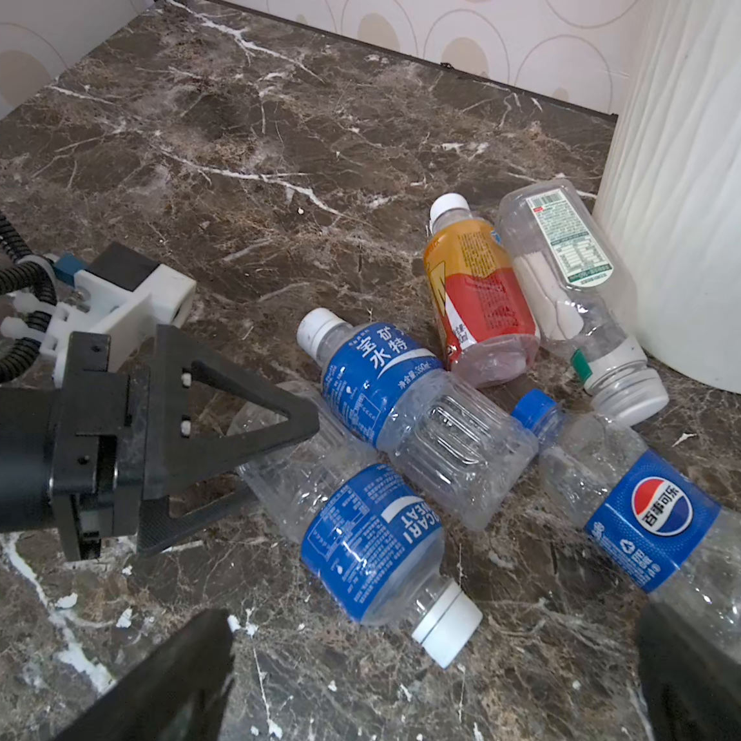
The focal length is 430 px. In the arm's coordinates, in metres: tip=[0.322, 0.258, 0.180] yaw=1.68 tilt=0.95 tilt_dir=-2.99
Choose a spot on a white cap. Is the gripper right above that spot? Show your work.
White cap: pixel (444, 629)
Where the gripper would land: (443, 628)
Gap right in the picture ≈ 0.001 m
Gap up in the picture ≈ -0.001 m
Picture right, in the arm's axes = (cos(yaw), sin(yaw)) = (cos(1.68), sin(1.68)) = (-0.109, 0.994)
Picture up, in the arm's axes = (-sin(yaw), cos(yaw)) = (-0.994, -0.109)
Move = gap right × picture right + gap up × picture up = 0.001 × (-0.109, 0.994) + (-0.001) × (-0.994, -0.109) = (0.001, 0.001) m
Target = tip + move = (0.322, 0.258) + (0.001, 0.001) = (0.323, 0.259) m
Distance to move = √(0.001² + 0.001²) = 0.001 m
Lined up (within 0.02 m)? 0.001 < 0.02, so yes
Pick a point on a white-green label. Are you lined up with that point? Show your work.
White-green label: pixel (586, 267)
Where the gripper would land: (443, 628)
Gap right in the picture ≈ 0.092 m
Gap up in the picture ≈ 0.183 m
Picture right, in the arm's axes = (cos(yaw), sin(yaw)) = (cos(1.68), sin(1.68)) = (-0.109, 0.994)
Picture up, in the arm's axes = (-sin(yaw), cos(yaw)) = (-0.994, -0.109)
Move = gap right × picture right + gap up × picture up = 0.092 × (-0.109, 0.994) + 0.183 × (-0.994, -0.109) = (-0.192, 0.072) m
Target = tip + move = (0.322, 0.258) + (-0.192, 0.072) = (0.130, 0.330) m
Distance to move = √((-0.192)² + 0.072²) = 0.205 m
Lined up (within 0.02 m)? 0.205 ≥ 0.02, so no
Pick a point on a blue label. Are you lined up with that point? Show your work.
Blue label: pixel (372, 524)
Where the gripper would land: (443, 628)
Gap right in the picture ≈ -0.031 m
Gap up in the picture ≈ 0.039 m
Picture right, in the arm's axes = (cos(yaw), sin(yaw)) = (cos(1.68), sin(1.68)) = (-0.109, 0.994)
Picture up, in the arm's axes = (-sin(yaw), cos(yaw)) = (-0.994, -0.109)
Move = gap right × picture right + gap up × picture up = -0.031 × (-0.109, 0.994) + 0.039 × (-0.994, -0.109) = (-0.035, -0.035) m
Target = tip + move = (0.322, 0.258) + (-0.035, -0.035) = (0.287, 0.223) m
Distance to move = √((-0.035)² + (-0.035)²) = 0.049 m
Lined up (within 0.02 m)? 0.049 ≥ 0.02, so no
